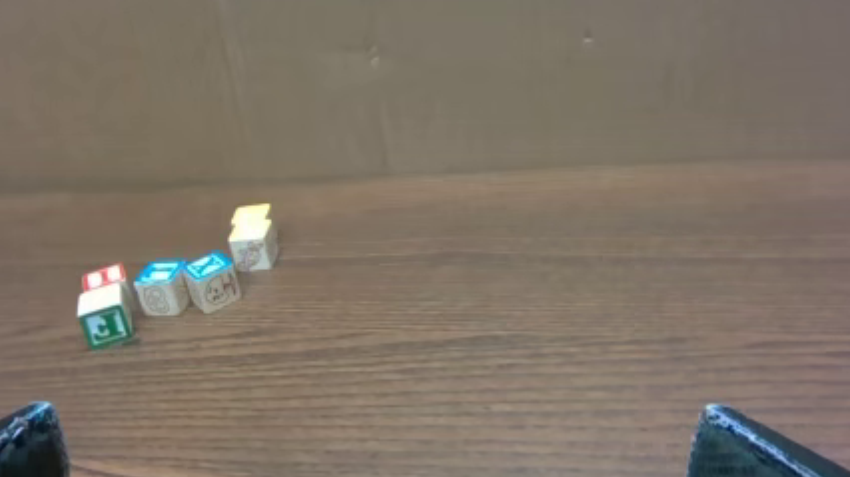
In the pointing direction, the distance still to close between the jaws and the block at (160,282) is 32.9cm.
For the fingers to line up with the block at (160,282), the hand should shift 15.6cm to the left.
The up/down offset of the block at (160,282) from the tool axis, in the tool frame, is 17.5cm down.
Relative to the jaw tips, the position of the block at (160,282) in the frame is higher.
